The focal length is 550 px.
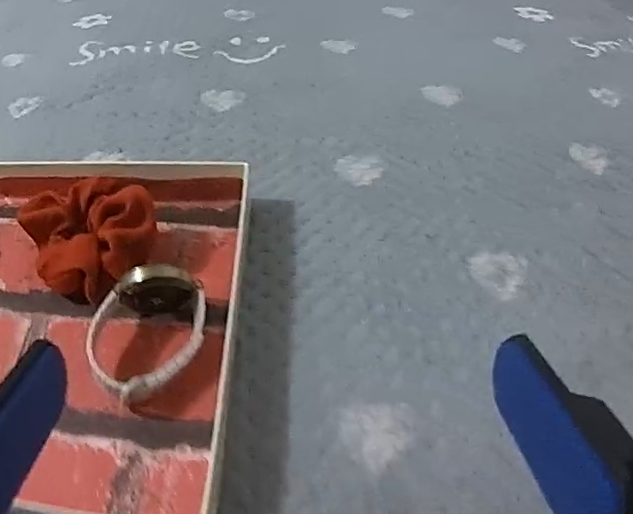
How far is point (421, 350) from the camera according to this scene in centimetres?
30.0

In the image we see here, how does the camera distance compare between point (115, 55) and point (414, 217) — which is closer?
point (414, 217)

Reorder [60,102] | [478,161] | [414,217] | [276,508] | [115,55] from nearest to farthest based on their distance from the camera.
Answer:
[276,508] < [414,217] < [478,161] < [60,102] < [115,55]

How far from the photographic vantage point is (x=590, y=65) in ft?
1.783

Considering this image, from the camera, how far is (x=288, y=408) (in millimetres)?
276

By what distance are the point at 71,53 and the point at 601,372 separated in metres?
0.602

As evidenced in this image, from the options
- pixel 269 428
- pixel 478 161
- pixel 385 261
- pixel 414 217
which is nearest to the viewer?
pixel 269 428

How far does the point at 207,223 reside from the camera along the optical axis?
36.2cm

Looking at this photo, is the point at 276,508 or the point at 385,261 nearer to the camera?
the point at 276,508

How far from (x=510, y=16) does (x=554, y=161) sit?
32.7 centimetres

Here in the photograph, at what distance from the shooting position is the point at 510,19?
62.7 cm

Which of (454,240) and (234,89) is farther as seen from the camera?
(234,89)

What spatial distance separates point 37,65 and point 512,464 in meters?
0.599

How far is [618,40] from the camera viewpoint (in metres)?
0.602

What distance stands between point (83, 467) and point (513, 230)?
0.995 ft

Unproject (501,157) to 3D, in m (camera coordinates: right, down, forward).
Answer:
(0.150, -0.077, 0.419)

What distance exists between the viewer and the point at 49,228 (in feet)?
1.051

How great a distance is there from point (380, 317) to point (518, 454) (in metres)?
0.113

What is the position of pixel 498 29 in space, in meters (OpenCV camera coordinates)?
(0.227, -0.269, 0.600)

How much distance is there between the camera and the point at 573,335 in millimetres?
302

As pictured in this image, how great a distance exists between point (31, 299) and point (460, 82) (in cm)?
42.4

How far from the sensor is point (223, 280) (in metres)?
0.330

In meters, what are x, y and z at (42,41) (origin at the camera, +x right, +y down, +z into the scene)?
(-0.344, -0.264, 0.585)
